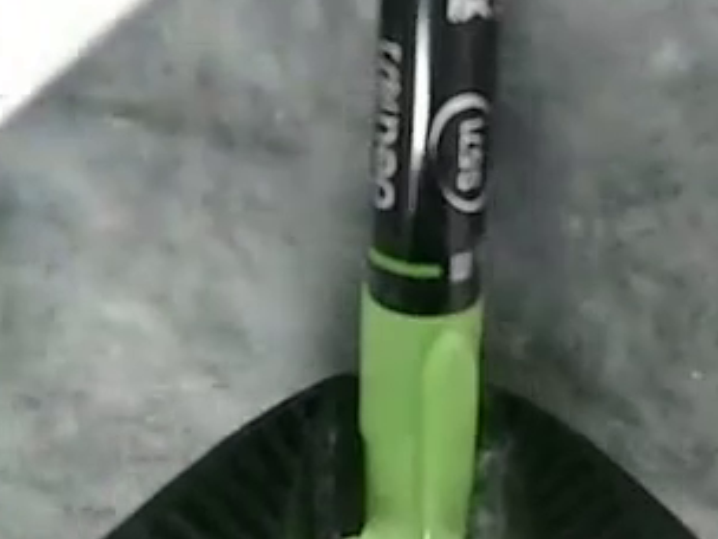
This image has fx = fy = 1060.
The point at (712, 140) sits 3.9 in from the camera.
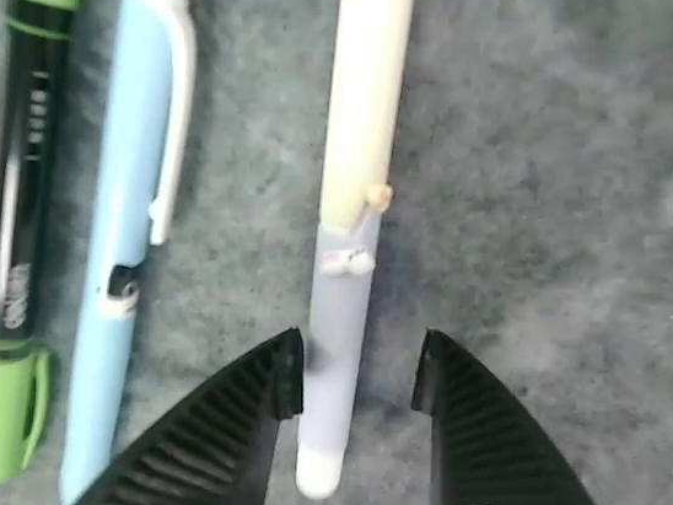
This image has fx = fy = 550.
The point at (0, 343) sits 4.9 in from the camera.
